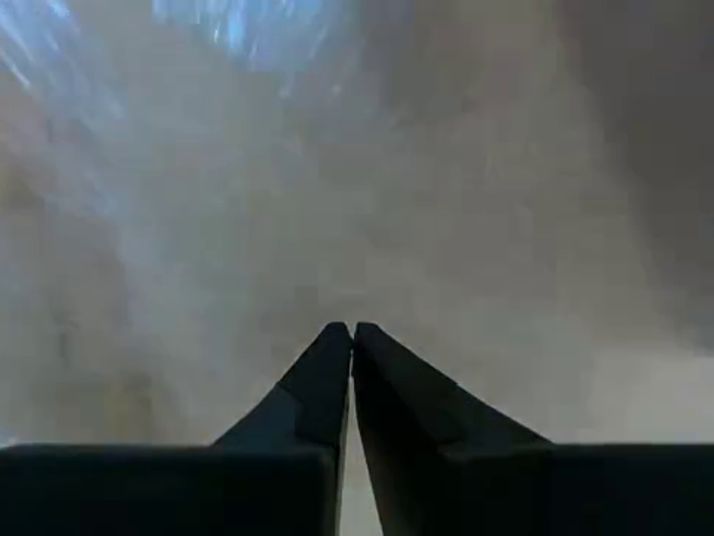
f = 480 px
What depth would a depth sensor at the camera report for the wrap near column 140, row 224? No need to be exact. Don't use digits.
ten centimetres
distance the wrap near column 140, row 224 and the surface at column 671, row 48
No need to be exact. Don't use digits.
fifteen centimetres
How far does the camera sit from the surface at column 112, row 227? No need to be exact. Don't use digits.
ten centimetres
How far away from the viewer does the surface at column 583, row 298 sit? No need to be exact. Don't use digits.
thirteen centimetres
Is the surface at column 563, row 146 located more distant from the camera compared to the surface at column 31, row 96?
yes
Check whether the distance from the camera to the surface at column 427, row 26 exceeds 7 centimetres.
yes
